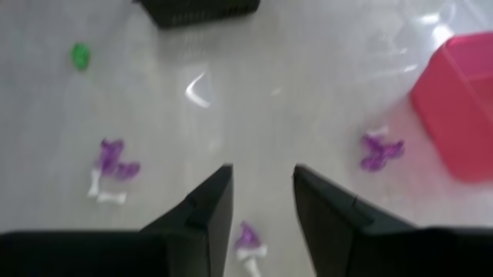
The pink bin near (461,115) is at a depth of 0.208m.
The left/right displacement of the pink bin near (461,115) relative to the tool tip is 0.170m to the right.
